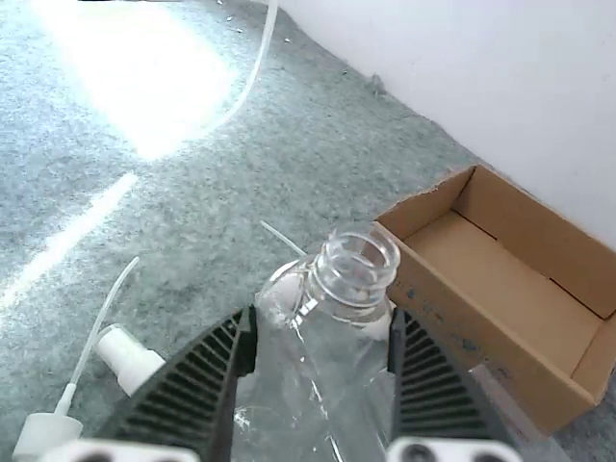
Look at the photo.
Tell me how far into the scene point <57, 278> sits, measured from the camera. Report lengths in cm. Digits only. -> 26.7
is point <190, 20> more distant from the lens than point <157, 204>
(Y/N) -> Y
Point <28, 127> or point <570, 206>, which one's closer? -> point <28, 127>
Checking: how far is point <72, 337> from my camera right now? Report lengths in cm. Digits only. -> 24.5
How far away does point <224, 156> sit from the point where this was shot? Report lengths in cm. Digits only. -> 39.2
